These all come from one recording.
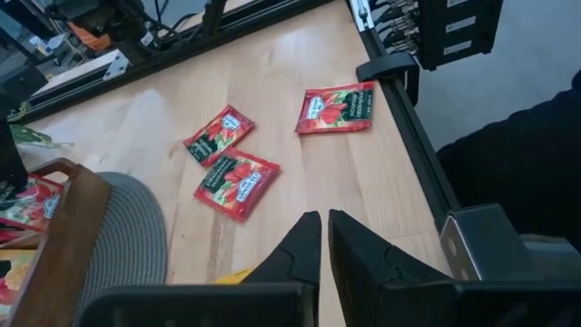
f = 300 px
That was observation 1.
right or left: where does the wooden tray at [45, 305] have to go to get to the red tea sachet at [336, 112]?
right
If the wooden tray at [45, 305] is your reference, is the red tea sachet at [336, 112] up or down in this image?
up
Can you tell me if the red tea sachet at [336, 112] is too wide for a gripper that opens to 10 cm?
no
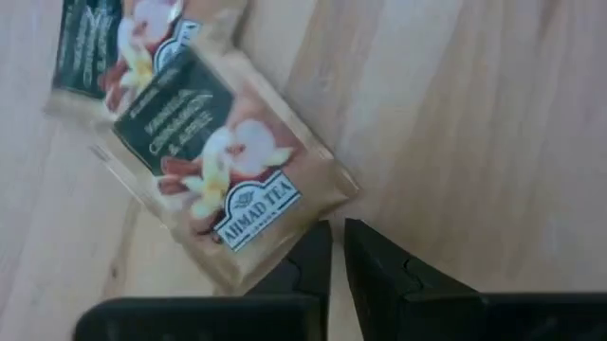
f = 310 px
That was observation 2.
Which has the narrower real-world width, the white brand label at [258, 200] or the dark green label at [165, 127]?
the white brand label
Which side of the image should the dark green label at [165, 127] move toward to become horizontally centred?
right
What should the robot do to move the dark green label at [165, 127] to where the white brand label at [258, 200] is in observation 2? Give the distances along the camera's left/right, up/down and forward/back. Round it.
right: 4 cm, down: 3 cm and back: 0 cm
